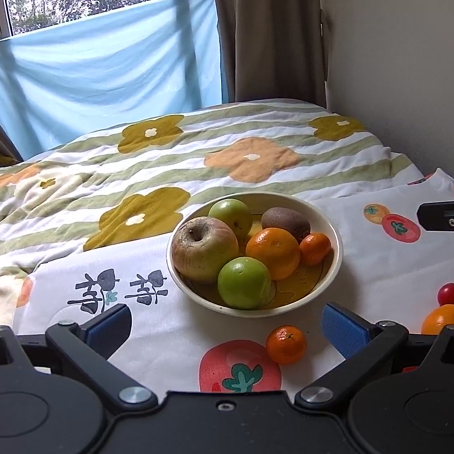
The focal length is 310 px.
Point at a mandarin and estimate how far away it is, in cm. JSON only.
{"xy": [315, 249], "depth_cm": 32.9}
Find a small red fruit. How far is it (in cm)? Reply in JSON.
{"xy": [450, 293], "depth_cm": 27.4}
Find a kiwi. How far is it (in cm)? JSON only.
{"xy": [285, 221], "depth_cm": 36.3}
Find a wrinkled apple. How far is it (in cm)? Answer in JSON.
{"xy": [204, 249], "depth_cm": 30.6}
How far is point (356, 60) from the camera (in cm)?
111.6
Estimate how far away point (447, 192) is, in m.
0.43
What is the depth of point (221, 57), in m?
1.38
